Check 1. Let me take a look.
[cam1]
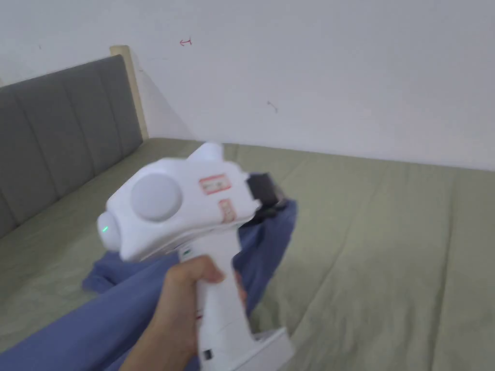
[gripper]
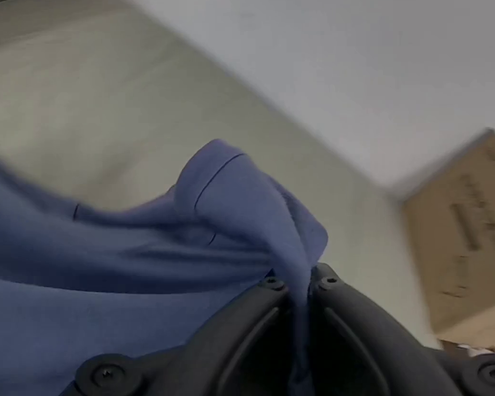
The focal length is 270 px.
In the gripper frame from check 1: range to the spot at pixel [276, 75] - 0.782 metres
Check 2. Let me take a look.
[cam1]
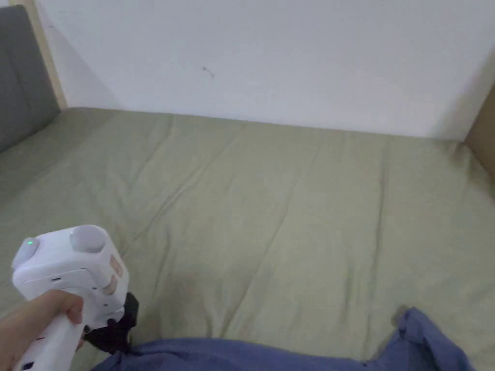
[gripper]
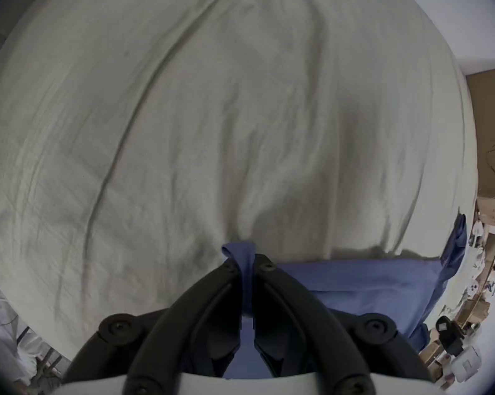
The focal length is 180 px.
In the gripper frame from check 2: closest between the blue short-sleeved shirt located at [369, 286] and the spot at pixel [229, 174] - the spot at pixel [229, 174]
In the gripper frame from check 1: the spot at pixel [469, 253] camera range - 0.585 metres
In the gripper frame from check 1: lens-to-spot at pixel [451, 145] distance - 0.827 metres
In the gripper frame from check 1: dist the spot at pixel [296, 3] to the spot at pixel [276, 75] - 0.233 metres
